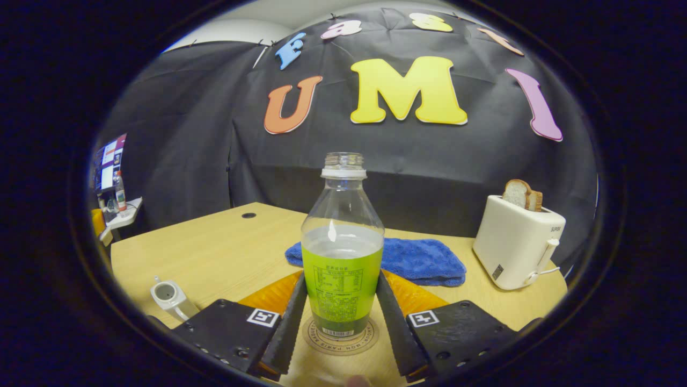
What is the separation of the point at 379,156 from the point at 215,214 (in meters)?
0.689

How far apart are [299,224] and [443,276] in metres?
0.440

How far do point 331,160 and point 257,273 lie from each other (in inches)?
11.99

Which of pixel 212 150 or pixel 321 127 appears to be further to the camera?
pixel 212 150

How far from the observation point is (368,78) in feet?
1.477

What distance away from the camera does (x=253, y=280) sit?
254 millimetres

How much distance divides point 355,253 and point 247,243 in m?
0.408

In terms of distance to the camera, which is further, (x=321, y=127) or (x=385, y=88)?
(x=321, y=127)

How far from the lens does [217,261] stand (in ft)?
0.940

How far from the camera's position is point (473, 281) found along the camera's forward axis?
234 millimetres

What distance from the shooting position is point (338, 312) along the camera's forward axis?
0.328 feet

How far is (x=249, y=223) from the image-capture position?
52.0 cm

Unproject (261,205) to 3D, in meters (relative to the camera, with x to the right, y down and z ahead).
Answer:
(-0.391, 0.037, 0.742)

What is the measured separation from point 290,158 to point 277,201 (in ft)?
0.737

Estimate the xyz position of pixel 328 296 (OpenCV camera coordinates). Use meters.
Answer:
(-0.011, 0.075, 0.098)

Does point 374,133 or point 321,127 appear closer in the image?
point 374,133

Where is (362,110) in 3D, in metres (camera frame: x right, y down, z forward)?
(0.056, -0.316, 0.482)

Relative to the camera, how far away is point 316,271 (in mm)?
97

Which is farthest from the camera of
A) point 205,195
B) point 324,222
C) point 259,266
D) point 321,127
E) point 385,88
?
point 205,195

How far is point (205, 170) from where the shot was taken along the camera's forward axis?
0.742 m

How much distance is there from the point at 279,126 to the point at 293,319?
0.772 m

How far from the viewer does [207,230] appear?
428 mm

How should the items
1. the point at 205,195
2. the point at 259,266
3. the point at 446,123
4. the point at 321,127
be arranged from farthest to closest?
the point at 205,195 > the point at 321,127 > the point at 446,123 > the point at 259,266
